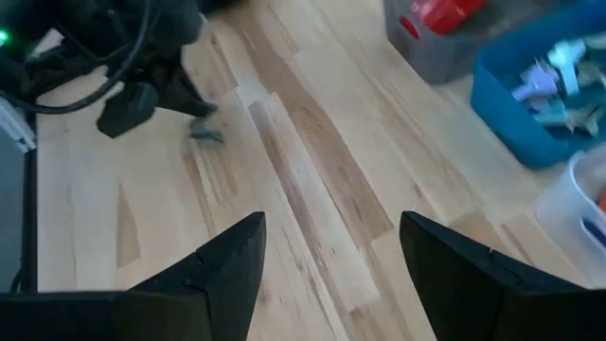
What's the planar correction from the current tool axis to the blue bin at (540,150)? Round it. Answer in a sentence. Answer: The sideways and vertical offset from the gripper's axis to the blue bin at (540,150) is 0.20 meters right and 0.02 meters down.
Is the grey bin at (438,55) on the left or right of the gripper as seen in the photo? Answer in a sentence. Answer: To line up with the grey bin at (438,55), the gripper must shift right.
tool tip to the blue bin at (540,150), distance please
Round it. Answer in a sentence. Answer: The Euclidean distance from the gripper fingertips to the blue bin at (540,150) is 0.26 meters.
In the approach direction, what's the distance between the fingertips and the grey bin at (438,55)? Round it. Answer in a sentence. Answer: Counting only the direction the gripper points, the grey bin at (438,55) is ahead of the jaw tips by 0.25 meters.
